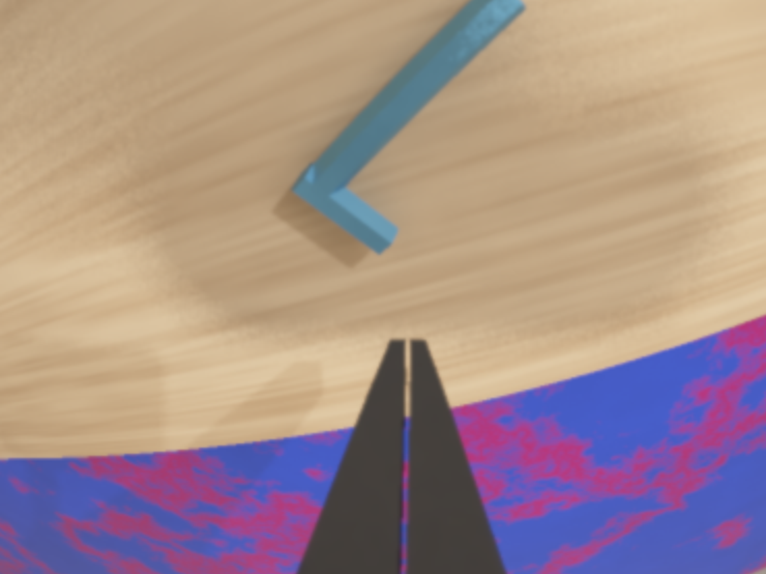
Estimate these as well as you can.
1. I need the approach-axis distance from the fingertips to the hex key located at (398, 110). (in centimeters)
1.8 centimeters
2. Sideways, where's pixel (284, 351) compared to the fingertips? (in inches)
left by 1.4 inches
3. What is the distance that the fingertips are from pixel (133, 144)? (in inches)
3.1 inches
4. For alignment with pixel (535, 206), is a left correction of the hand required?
no
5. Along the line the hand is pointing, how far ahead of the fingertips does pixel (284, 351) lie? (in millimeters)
27 millimeters
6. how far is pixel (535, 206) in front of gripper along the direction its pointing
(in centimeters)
2.7 centimeters
